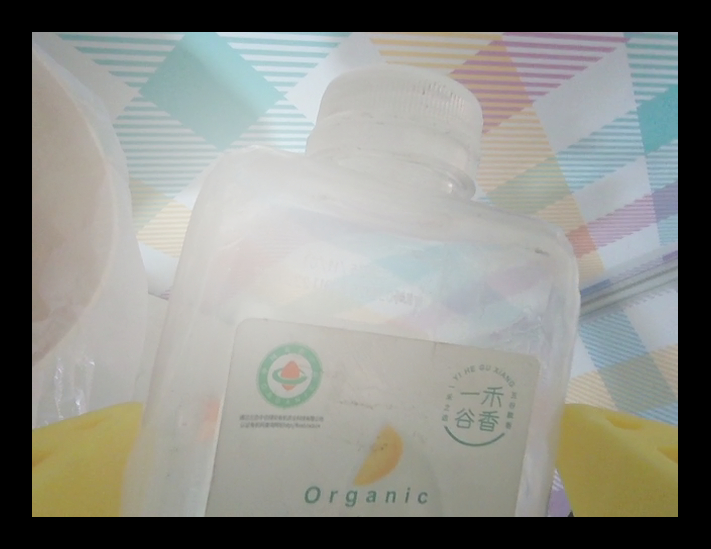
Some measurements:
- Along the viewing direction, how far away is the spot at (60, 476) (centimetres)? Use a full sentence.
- The image puts the spot at (60, 476) at a depth of 6.4 centimetres.
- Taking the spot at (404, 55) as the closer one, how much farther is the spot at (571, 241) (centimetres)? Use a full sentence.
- Along the depth axis, the spot at (571, 241) lies beyond the spot at (404, 55) by 27.1 centimetres.
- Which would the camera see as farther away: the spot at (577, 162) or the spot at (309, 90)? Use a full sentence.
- Comparing how far the spot at (577, 162) and the spot at (309, 90) are from the camera, the farther is the spot at (577, 162).
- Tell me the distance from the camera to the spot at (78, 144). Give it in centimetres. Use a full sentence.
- The z-distance from the camera to the spot at (78, 144) is 21.7 centimetres.
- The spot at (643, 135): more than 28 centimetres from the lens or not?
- Yes
